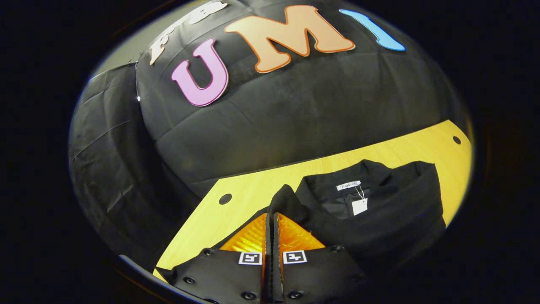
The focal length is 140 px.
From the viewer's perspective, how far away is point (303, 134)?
1.379 feet

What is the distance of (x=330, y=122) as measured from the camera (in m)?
0.370

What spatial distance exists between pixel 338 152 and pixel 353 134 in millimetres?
86

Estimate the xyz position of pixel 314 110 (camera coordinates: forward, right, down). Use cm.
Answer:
(36.5, 14.1, -18.2)

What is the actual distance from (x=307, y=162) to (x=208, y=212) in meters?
0.336

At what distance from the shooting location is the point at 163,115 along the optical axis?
50.4 centimetres

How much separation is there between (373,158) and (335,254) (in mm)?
341

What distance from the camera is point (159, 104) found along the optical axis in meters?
0.471

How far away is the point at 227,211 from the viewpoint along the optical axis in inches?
13.07

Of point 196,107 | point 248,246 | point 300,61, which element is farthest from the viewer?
point 196,107

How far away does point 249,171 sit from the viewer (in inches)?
22.65

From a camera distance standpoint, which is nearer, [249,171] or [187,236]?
[187,236]

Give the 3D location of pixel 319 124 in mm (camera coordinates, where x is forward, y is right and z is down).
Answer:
(385, 162, -138)

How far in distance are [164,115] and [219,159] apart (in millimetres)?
392

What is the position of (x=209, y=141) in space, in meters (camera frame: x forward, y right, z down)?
(0.544, -0.237, -0.111)

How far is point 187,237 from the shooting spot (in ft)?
0.913

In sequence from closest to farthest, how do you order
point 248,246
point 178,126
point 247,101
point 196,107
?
point 248,246
point 247,101
point 196,107
point 178,126

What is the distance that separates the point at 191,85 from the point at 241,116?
0.278 metres

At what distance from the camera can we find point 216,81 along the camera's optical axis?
381mm

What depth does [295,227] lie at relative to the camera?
0.355 feet

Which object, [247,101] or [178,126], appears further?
[178,126]

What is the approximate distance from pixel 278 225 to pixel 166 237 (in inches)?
33.41

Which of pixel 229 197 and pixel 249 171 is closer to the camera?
pixel 229 197
